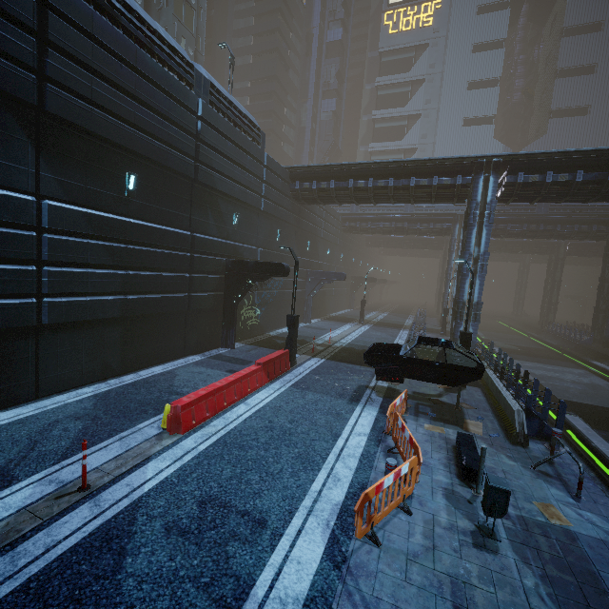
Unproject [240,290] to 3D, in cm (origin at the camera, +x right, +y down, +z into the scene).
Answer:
(-349, -75, 1655)

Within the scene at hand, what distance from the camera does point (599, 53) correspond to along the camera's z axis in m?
45.9

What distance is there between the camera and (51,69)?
8.45 meters

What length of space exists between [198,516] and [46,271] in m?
8.13

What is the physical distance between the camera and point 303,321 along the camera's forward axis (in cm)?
2812

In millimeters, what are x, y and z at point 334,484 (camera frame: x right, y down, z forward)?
(644, 3872, 6539)

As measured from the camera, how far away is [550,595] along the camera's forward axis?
4.52 metres

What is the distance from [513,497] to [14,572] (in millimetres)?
8895

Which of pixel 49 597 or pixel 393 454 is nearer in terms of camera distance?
pixel 49 597

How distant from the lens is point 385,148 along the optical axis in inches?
2286

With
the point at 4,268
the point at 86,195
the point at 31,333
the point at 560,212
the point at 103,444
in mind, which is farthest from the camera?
the point at 560,212

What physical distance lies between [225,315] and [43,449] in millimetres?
10336

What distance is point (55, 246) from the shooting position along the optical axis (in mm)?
9008

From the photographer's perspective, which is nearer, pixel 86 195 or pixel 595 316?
pixel 86 195

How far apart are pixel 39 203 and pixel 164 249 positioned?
4.46 m

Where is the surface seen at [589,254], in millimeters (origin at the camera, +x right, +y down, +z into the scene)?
(37642, -6598, 40219)

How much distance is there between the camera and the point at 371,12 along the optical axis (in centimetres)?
6044

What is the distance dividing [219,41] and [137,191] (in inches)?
2081

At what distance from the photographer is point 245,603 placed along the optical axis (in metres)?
4.06

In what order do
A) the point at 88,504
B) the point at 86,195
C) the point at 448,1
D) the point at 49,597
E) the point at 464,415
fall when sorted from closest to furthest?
1. the point at 49,597
2. the point at 88,504
3. the point at 86,195
4. the point at 464,415
5. the point at 448,1

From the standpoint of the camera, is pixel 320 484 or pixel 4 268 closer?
pixel 320 484

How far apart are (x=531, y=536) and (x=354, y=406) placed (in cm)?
563

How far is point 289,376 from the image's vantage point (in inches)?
521
